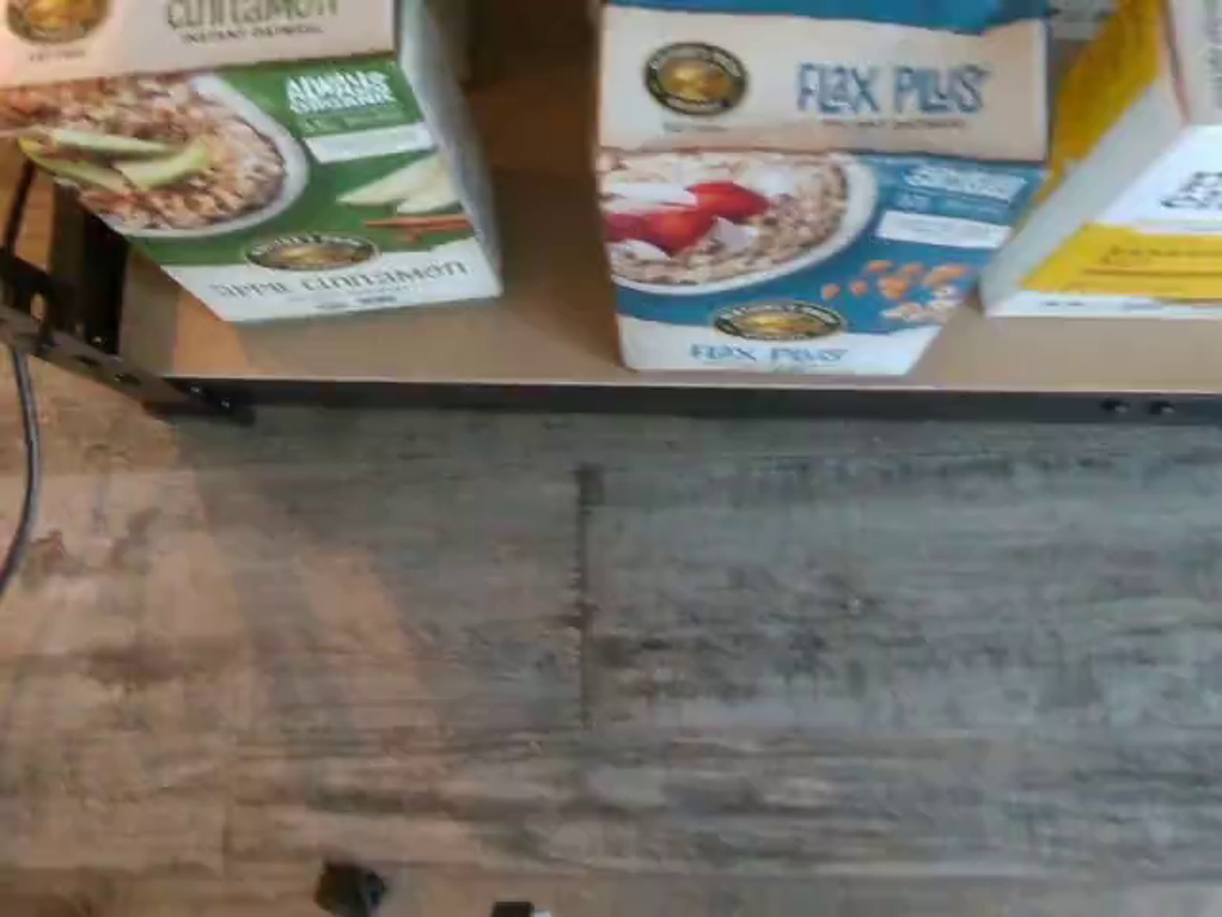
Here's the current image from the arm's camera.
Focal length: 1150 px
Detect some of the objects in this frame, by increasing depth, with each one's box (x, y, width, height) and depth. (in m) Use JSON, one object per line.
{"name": "blue flax oatmeal box", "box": [598, 0, 450, 374], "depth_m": 0.334}
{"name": "green cinnamon oatmeal box", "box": [0, 0, 500, 321], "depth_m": 0.385}
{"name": "yellow and white box", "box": [981, 0, 241, 319], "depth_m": 0.386}

